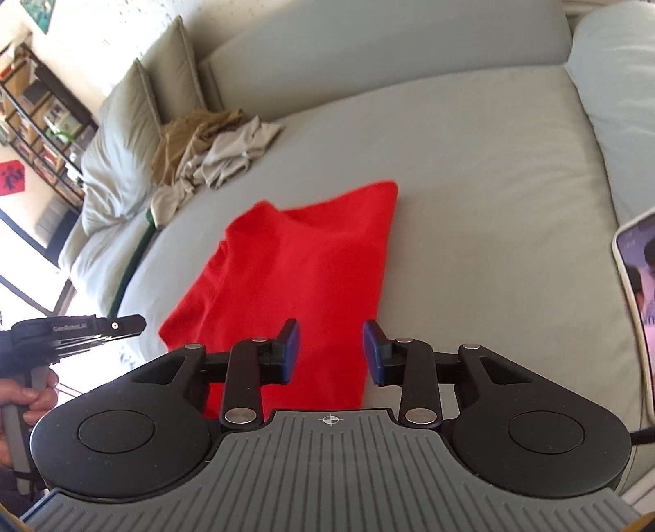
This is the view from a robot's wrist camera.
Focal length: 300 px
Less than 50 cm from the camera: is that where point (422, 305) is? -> yes
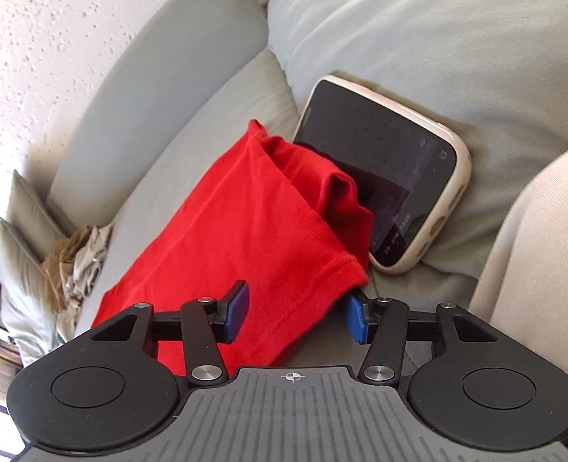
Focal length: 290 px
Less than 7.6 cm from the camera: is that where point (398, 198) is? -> no
